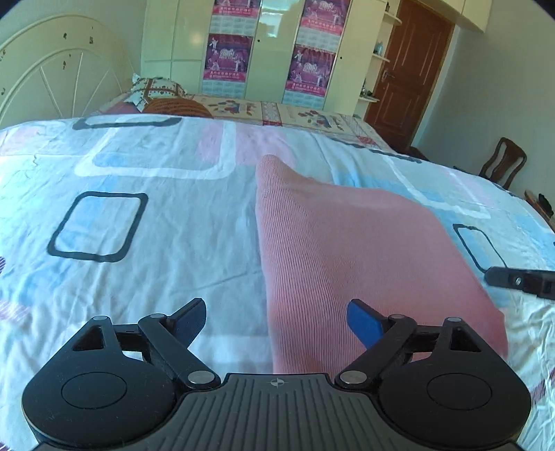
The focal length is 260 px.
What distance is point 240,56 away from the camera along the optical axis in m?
1.81

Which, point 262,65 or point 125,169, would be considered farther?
point 262,65

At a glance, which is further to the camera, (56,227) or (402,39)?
(402,39)

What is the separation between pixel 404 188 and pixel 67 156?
0.59 metres

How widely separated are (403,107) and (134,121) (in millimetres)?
3293

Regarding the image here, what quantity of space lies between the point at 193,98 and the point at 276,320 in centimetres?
182.2

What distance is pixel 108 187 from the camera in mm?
274

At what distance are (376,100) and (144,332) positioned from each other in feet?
10.07

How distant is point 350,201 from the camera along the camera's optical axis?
285 millimetres

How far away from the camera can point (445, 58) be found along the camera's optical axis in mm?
2157

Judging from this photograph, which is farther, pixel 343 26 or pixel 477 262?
pixel 343 26

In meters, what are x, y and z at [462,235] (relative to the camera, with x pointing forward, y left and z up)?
(0.358, -0.310, 0.010)

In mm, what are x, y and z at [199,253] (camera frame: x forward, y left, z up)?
(239, 74, -12)

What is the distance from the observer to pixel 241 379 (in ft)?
0.20

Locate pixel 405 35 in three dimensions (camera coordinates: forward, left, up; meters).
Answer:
(2.011, -1.460, 2.358)

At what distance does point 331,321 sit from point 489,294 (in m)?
0.28

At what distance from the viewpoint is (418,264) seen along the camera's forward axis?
0.22 meters

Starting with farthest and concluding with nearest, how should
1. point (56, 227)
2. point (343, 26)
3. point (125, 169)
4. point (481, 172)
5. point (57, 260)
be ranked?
point (481, 172), point (343, 26), point (125, 169), point (56, 227), point (57, 260)

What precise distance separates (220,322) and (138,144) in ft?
1.09

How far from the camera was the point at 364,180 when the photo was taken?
40.1 cm

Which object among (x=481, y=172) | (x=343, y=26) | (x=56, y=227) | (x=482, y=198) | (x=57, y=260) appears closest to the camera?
(x=57, y=260)

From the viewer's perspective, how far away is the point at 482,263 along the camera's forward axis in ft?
1.03

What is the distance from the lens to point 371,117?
2.79 m
